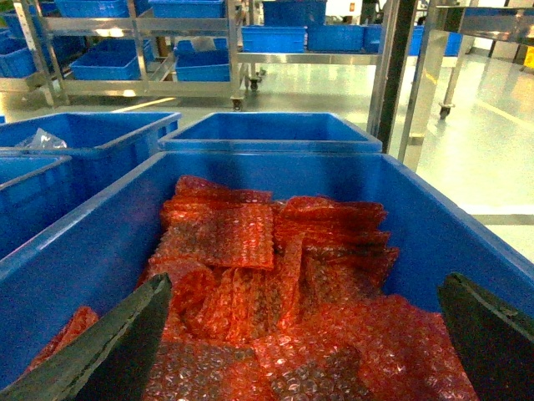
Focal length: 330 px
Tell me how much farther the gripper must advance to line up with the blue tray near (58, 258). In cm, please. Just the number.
11.6
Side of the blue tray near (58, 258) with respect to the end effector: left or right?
left
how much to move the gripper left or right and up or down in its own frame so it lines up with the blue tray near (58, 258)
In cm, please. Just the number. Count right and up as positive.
[-17.0, -8.5]
